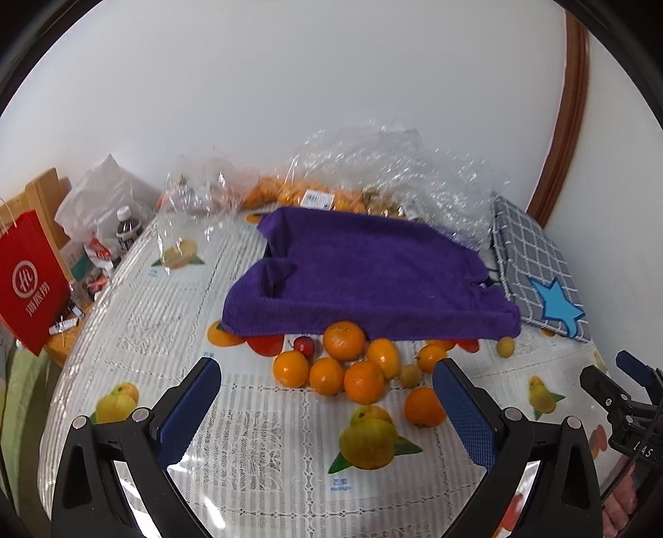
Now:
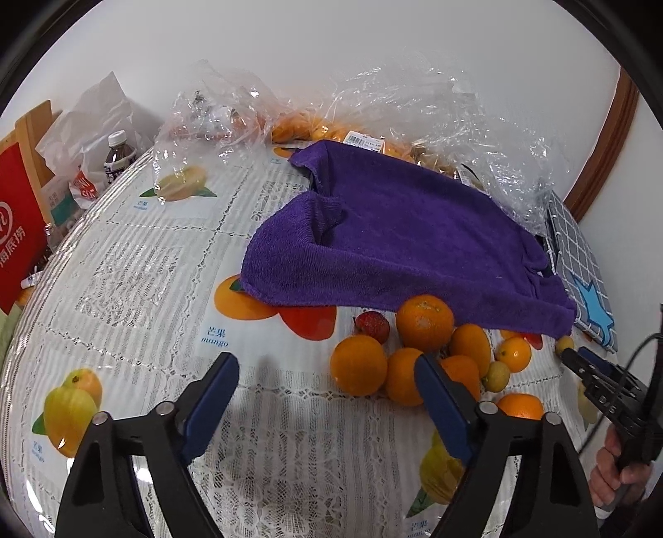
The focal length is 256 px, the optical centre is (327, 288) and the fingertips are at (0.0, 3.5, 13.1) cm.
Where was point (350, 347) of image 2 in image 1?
[283, 359]
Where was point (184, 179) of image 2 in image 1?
[181, 253]
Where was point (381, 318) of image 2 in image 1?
[310, 340]
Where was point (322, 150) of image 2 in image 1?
[278, 218]
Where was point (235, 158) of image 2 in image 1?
[217, 230]
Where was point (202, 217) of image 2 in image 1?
[196, 281]
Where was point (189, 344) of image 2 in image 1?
[192, 363]
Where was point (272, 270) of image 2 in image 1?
[240, 315]
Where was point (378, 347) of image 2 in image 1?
[303, 358]
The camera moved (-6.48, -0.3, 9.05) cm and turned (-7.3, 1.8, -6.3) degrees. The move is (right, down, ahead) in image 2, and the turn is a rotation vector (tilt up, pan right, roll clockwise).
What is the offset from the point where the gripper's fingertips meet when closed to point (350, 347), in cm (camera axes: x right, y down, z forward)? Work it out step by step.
In image 1: (283, 359)
Lens distortion: small
With the camera's turn undone = (283, 359) rotated by (7.3, -1.8, 6.3) degrees = (270, 320)
Disparity in x = 270 - 350 = -80 px
Pixels from centre = 270 - 327 = -57 px
Depth = (focal length * move right - pixels from centre * move ahead) / disparity = (256 * (-6.48) - (-57) * 9.05) / (-80) = (-1658.88 - (-515.85)) / (-80) = -1143.03 / (-80) = 14.3 cm
Right of the camera = (x - centre x) * depth / focal length = (350 - 327) * 14.3 / 256 = 1.3 cm
Down from the camera = (y - centre y) * depth / focal length = (347 - 288) * 14.3 / 256 = 3.3 cm
From the fingertips = (right, down, depth) - fingertips = (1.3, 3.3, 14.3) - (0.0, 3.5, 13.1) = (1.3, -0.2, 1.2) cm
Between the fingers? maybe
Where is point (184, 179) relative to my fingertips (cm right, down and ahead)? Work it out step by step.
In image 1: (181, 253)
Lens distortion: too large to triangulate
Estimated depth ≈ 21.5 cm
Right of the camera ≈ -14.7 cm
Down from the camera ≈ -11.1 cm
From the fingertips = (right, down, depth) - fingertips = (-14.7, -11.1, 21.5) - (0.0, 3.5, 13.1) = (-14.7, -14.6, 8.4) cm
Between the fingers? no
